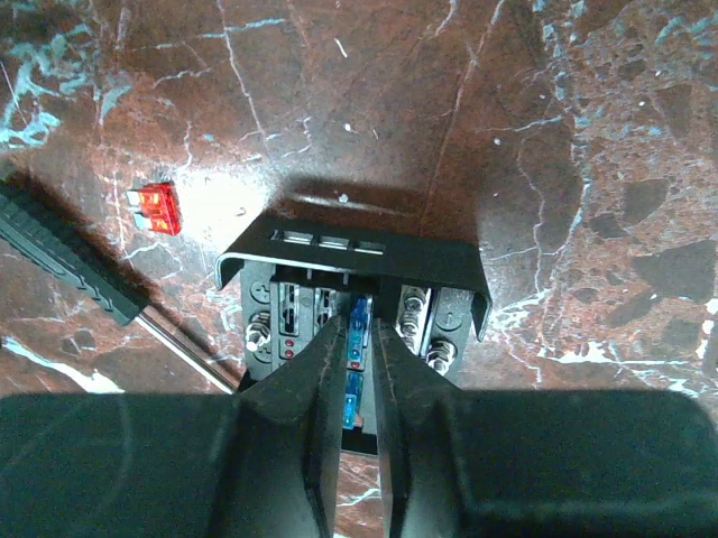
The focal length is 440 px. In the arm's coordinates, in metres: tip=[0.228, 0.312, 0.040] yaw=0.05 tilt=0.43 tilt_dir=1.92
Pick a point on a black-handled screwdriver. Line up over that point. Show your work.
Black-handled screwdriver: pixel (30, 226)
Spot straight below the gripper: (346, 322)
Error right in the image ≈ -0.122 m
Error up in the image ≈ 0.025 m
Image right, in the arm's axes = (cos(yaw), sin(yaw)) = (cos(0.05), sin(0.05)) = (0.999, 0.050)
Image up, in the arm's axes = (-sin(yaw), cos(yaw)) = (-0.050, 0.999)
Move = error right × image right + error up × image up = -0.122 × (0.999, 0.050) + 0.025 × (-0.050, 0.999) = (-0.123, 0.019) m
Goal = tip + move = (0.228, 0.312) + (-0.123, 0.019) = (0.105, 0.331) m
Length of the move = √((-0.123)² + 0.019²) = 0.124 m
Lined up already (within 0.02 m)? 0.124 ≥ 0.02, so no
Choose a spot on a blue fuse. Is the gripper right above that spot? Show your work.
Blue fuse: pixel (355, 380)
Spot straight below the gripper: (346, 322)
Error right in the image ≈ 0.003 m
Error up in the image ≈ -0.026 m
Image right, in the arm's axes = (cos(yaw), sin(yaw)) = (cos(0.05), sin(0.05)) = (0.999, 0.050)
Image up, in the arm's axes = (-sin(yaw), cos(yaw)) = (-0.050, 0.999)
Move = error right × image right + error up × image up = 0.003 × (0.999, 0.050) + (-0.026) × (-0.050, 0.999) = (0.004, -0.026) m
Goal = tip + move = (0.228, 0.312) + (0.004, -0.026) = (0.232, 0.286) m
Length of the move = √(0.004² + (-0.026)²) = 0.026 m
Lined up (within 0.02 m)? 0.026 ≥ 0.02, so no
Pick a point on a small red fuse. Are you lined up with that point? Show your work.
Small red fuse: pixel (155, 201)
Spot straight below the gripper: (346, 322)
Error right in the image ≈ -0.075 m
Error up in the image ≈ 0.033 m
Image right, in the arm's axes = (cos(yaw), sin(yaw)) = (cos(0.05), sin(0.05)) = (0.999, 0.050)
Image up, in the arm's axes = (-sin(yaw), cos(yaw)) = (-0.050, 0.999)
Move = error right × image right + error up × image up = -0.075 × (0.999, 0.050) + 0.033 × (-0.050, 0.999) = (-0.077, 0.029) m
Goal = tip + move = (0.228, 0.312) + (-0.077, 0.029) = (0.151, 0.341) m
Length of the move = √((-0.077)² + 0.029²) = 0.082 m
Lined up (within 0.02 m)? 0.082 ≥ 0.02, so no
